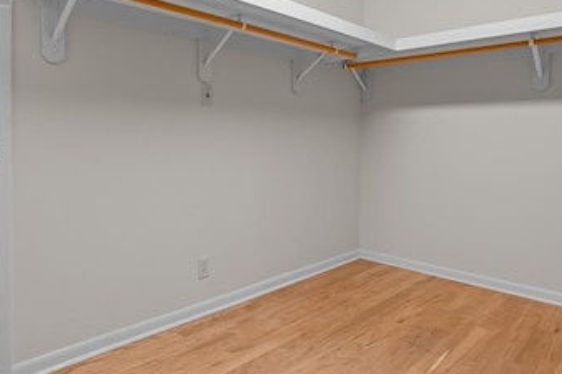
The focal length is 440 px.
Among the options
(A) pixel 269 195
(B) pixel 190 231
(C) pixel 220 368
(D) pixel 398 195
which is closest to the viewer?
(C) pixel 220 368

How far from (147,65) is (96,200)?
0.74 metres

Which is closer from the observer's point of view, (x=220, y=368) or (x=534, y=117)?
(x=220, y=368)

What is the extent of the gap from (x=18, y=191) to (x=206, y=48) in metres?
1.26

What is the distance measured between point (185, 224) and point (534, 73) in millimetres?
2430

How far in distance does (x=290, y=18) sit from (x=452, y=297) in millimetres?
2084

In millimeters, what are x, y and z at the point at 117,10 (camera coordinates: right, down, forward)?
(-803, -868, 2049)

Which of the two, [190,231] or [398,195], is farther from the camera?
[398,195]

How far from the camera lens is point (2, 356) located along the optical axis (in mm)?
1835

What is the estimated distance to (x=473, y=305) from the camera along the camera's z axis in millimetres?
2930

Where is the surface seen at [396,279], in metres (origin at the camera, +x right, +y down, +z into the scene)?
(0.83, 0.66, 3.39)

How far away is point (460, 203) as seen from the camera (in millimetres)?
3331

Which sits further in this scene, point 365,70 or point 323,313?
point 365,70

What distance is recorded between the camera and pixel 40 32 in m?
1.83

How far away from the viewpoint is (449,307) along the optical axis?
290 centimetres

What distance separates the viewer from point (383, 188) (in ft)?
12.2

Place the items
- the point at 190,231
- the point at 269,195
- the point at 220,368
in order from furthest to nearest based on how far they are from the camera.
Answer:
1. the point at 269,195
2. the point at 190,231
3. the point at 220,368

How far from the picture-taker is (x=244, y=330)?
2.49m

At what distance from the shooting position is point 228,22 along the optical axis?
2228 millimetres

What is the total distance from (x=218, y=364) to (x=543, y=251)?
2.21 meters

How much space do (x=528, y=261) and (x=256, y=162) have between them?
6.25 feet

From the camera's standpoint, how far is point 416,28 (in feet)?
11.3

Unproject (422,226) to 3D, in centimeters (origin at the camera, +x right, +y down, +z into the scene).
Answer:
(108, 28, 353)
